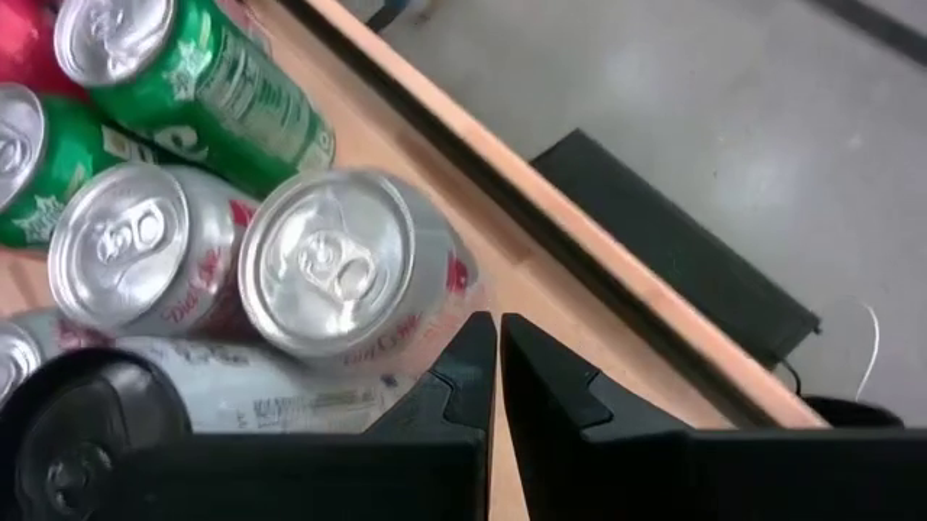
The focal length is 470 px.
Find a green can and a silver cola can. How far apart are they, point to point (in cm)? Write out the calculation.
Green can: at (178, 77), depth ≈ 17.2 cm
Silver cola can: at (358, 274), depth ≈ 13.0 cm
Offset across the image ≈ 10.4 cm
Depth offset = 17.2 − 13.0 = 4.2 cm
Total distance = √(offset across the image² + depth offset²) = √(10.4² + 4.2²) = 11.2 cm
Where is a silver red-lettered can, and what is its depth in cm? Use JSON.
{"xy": [39, 333], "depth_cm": 15.4}
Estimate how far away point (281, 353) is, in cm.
14.2
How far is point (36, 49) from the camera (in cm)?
20.5
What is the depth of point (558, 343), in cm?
8.8
